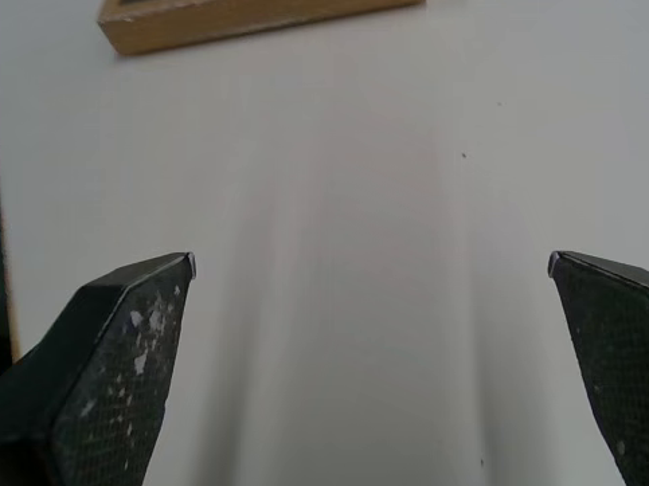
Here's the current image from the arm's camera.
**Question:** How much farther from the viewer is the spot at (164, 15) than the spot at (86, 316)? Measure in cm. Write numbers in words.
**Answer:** Sixteen centimetres

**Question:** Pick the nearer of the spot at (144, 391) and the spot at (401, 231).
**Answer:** The spot at (144, 391)

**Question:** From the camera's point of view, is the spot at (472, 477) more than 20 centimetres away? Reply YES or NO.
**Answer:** NO

